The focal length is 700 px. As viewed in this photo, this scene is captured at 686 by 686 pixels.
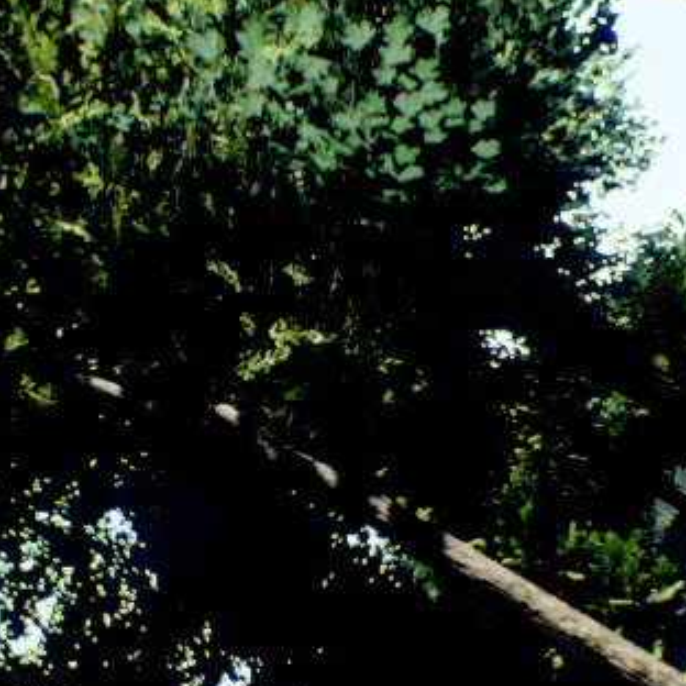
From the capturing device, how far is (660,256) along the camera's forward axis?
62.5ft

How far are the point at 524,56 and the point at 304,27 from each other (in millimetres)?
10247

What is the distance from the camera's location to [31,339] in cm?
1041

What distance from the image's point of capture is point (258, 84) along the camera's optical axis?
11555 millimetres

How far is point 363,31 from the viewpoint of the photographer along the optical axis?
461 inches

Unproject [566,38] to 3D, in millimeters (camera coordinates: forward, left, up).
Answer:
(18165, -5062, 6904)

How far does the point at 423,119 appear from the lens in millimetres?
13524

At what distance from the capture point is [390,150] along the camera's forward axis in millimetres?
13083

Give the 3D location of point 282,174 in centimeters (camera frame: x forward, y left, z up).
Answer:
(1345, 119, 299)

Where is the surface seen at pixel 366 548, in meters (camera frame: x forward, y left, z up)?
(28.14, -0.86, -8.55)

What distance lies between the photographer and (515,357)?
32313 millimetres

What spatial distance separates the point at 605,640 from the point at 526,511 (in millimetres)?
44404

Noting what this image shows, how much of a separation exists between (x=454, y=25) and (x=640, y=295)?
807 cm

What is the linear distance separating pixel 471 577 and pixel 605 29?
1383 cm

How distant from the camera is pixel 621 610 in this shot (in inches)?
1857

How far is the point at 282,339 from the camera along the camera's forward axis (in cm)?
1087

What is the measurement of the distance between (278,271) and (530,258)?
466 inches
